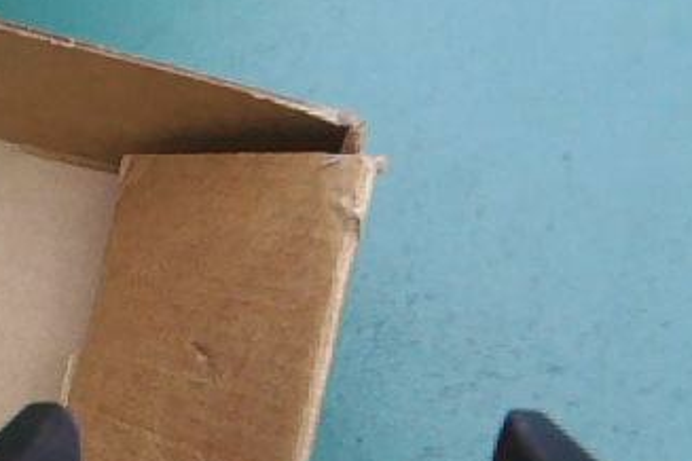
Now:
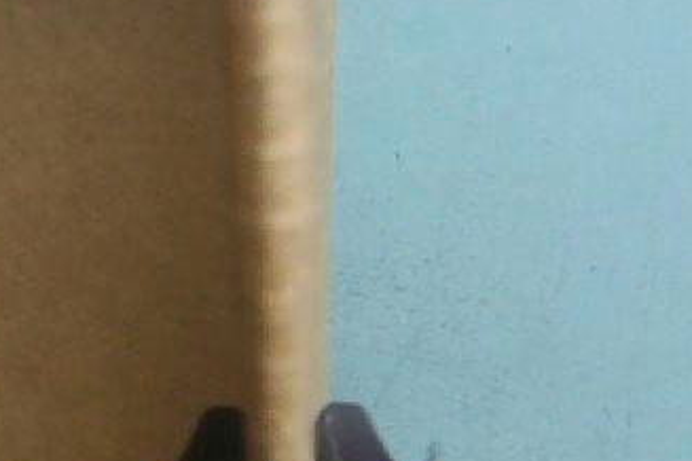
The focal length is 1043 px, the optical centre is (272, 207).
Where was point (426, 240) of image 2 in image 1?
[602, 289]
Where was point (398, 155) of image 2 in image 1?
[569, 151]
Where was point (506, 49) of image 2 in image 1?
out of view
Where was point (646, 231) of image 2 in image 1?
out of view
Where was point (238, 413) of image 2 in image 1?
on the gripper
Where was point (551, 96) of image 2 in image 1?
out of view
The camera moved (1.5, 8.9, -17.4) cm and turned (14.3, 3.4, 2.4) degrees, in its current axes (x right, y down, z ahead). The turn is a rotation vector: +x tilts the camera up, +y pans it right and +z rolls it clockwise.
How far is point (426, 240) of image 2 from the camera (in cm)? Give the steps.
Same point in image 1: (602, 289)
Lens distortion: small
With the camera's turn undone = (602, 289) rotated by (-14.3, -3.4, -2.4) degrees = (558, 545)
Shift in y = 545 - 240 = 305 px
Pixels from centre = 545 - 207 = 338 px
Depth = (focal length * move down - pixels from centre * move ahead) / shift = (1043 * 8.9 - 338 * (-17.4)) / 305 = (9282.7 - (-5881.2)) / 305 = 15163.9 / 305 = 49.7 cm
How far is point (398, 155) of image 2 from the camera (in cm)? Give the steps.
Same point in image 1: (569, 151)
Lens distortion: small
With the camera's turn undone = (569, 151) rotated by (-14.3, -3.4, -2.4) degrees = (510, 402)
Shift in y = 402 - 155 = 247 px
Pixels from centre = 402 - 207 = 195 px
Depth = (focal length * move down - pixels from centre * move ahead) / shift = (1043 * 8.9 - 195 * (-17.4)) / 247 = (9282.7 - (-3393)) / 247 = 12675.7 / 247 = 51.3 cm
